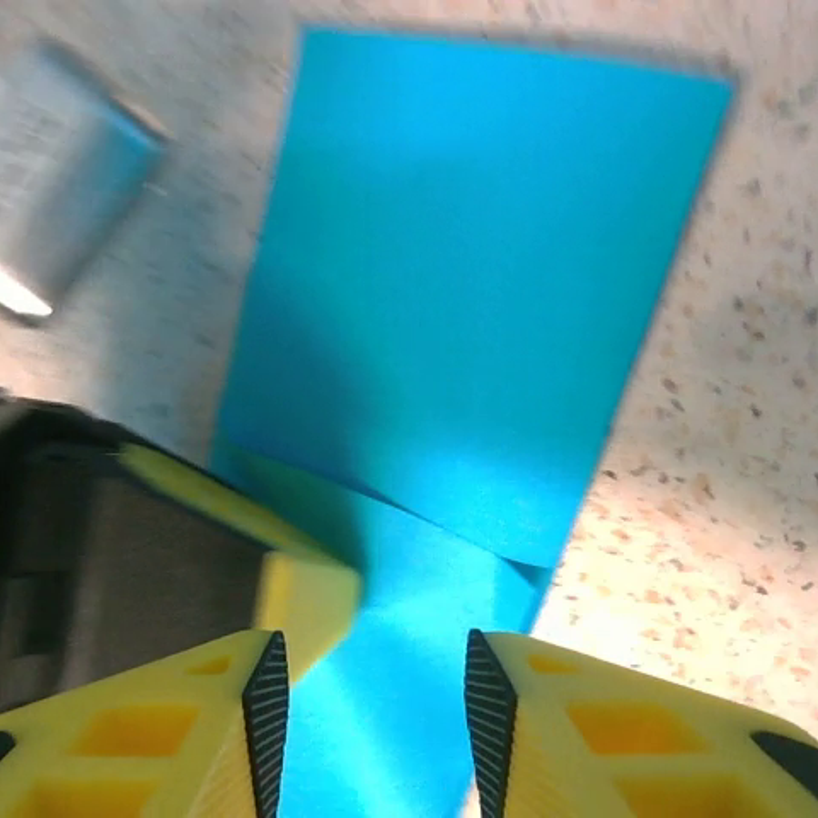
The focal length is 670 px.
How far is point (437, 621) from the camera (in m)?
0.152
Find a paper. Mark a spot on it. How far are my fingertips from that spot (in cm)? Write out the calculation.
Where the fingertips would meet: at (377, 663), depth ~ 9.3 cm
Paper: at (479, 203), depth ~ 13.8 cm
Ahead = object depth - fingertip depth = 13.8 - 9.3 = 4.5 cm
Right of the fingertips ~ 2.2 cm
Down from the fingertips ~ -7.9 cm
Straight-line distance = sqrt(ahead**2 + right**2 + down**2) = sqrt(4.5**2 + 2.2**2 + (-7.9)**2) = 9.4 cm
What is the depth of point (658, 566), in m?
0.127
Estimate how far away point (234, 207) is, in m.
0.171
